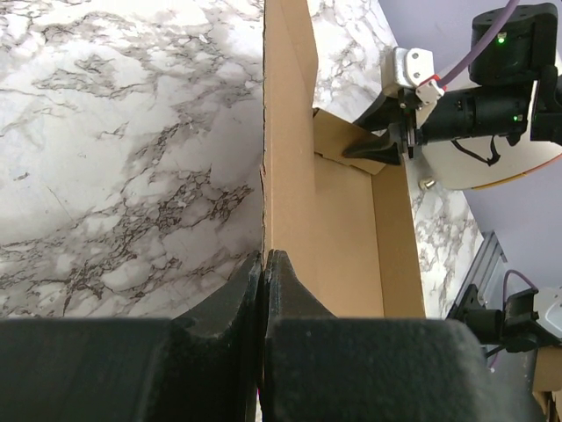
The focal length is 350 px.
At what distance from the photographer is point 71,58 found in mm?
301

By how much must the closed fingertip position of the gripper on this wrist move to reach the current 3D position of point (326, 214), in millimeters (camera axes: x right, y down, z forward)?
(64, -21, 318)

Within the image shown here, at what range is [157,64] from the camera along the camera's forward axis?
0.35 meters

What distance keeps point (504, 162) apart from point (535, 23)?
0.866ft

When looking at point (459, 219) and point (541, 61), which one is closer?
point (541, 61)

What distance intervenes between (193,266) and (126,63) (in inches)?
8.20

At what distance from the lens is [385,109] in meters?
0.42

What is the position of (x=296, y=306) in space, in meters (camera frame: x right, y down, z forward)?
(0.003, 0.022, 0.085)

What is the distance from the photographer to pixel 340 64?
57.9 cm

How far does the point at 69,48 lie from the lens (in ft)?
0.99

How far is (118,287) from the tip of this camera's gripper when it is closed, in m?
0.19

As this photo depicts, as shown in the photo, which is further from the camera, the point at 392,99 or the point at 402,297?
the point at 402,297

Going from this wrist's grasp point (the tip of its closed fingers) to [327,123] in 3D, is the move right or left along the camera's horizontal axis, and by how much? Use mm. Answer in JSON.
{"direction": "right", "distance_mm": 61}

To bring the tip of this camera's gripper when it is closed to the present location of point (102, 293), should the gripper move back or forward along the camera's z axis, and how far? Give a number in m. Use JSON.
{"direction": "forward", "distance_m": 0.127}

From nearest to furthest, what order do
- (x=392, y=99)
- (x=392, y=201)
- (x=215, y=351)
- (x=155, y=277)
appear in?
1. (x=215, y=351)
2. (x=155, y=277)
3. (x=392, y=99)
4. (x=392, y=201)

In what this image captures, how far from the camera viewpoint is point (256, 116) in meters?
0.43

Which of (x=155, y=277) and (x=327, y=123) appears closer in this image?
(x=155, y=277)

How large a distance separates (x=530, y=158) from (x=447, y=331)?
1.967 ft

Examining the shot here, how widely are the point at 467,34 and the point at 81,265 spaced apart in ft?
2.65

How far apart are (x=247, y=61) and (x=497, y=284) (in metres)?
0.75

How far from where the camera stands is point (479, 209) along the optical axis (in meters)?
0.84

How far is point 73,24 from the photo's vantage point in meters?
0.31

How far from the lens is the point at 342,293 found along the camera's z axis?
0.44 metres

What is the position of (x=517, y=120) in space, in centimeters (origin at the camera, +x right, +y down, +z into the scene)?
(24.9, -10.2, 36.2)

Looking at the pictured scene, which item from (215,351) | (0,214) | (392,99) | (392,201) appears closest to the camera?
(215,351)

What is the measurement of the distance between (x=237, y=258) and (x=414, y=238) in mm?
245

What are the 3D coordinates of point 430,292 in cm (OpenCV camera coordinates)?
(26.0, 13.6, 60.8)
